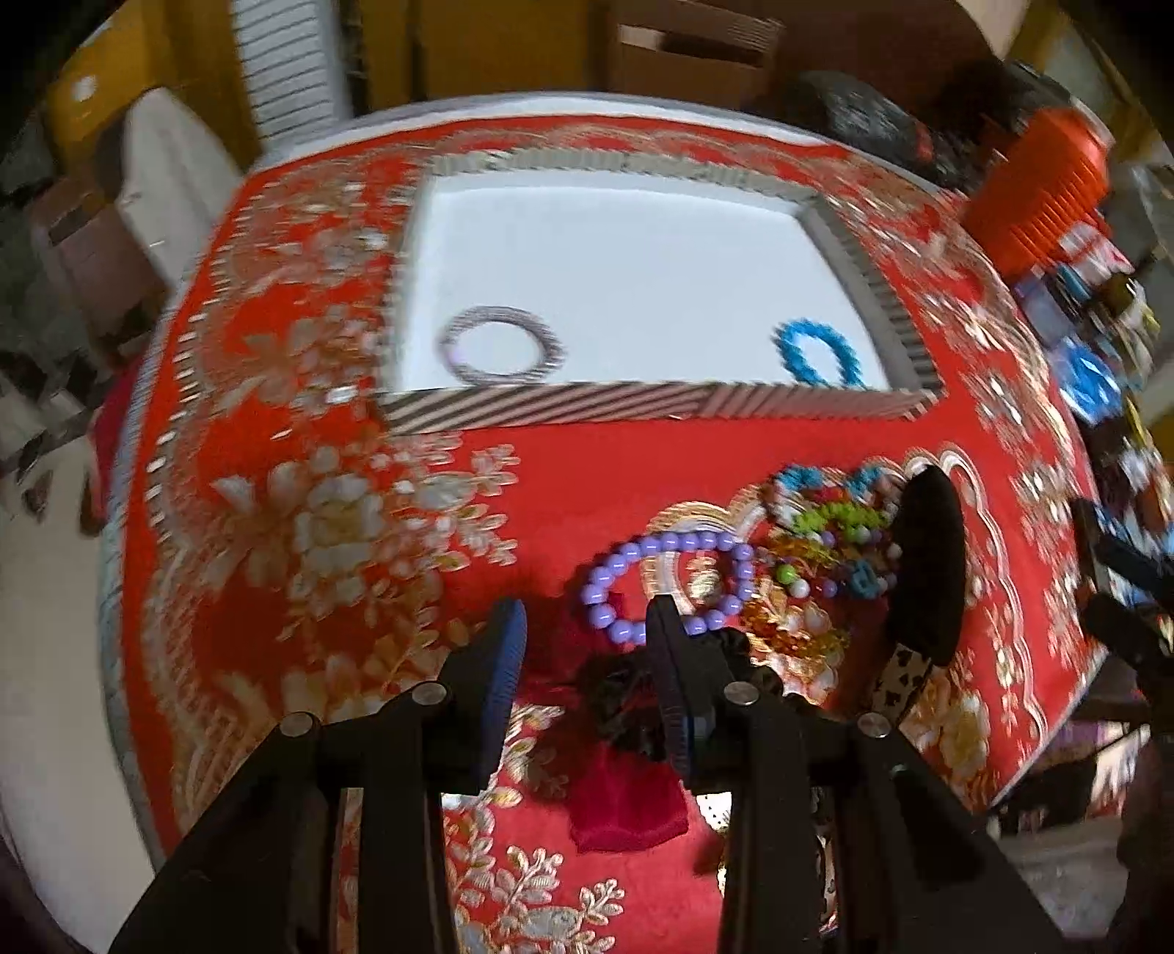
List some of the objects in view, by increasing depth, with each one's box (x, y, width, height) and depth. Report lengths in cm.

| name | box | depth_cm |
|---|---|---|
| black scrunchie | [586, 627, 198, 135] | 14.4 |
| purple bead bracelet | [580, 531, 174, 114] | 17.4 |
| black hairbrush | [871, 466, 95, 260] | 17.6 |
| colorful bead bracelet | [741, 465, 161, 194] | 20.3 |
| white striped box | [379, 147, 564, 286] | 24.3 |
| blue bead bracelet | [775, 319, 89, 69] | 25.4 |

